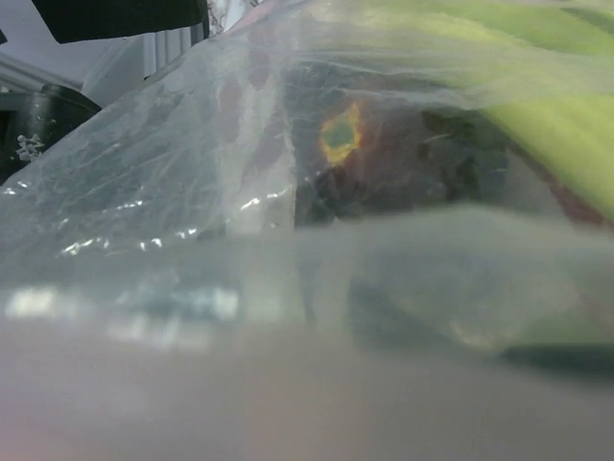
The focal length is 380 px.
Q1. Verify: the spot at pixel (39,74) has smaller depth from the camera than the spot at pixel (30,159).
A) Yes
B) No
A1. B

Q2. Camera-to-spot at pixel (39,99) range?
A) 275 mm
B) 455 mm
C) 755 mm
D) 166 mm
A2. A

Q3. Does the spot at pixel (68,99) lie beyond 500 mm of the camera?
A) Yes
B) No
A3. B

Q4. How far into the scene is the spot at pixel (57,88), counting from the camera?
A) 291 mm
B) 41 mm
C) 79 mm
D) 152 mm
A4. A

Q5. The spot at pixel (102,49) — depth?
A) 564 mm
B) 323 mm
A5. A

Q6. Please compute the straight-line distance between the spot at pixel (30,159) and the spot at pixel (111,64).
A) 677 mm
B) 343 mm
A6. B

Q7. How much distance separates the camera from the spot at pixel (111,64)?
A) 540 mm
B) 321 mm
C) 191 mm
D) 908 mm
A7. A

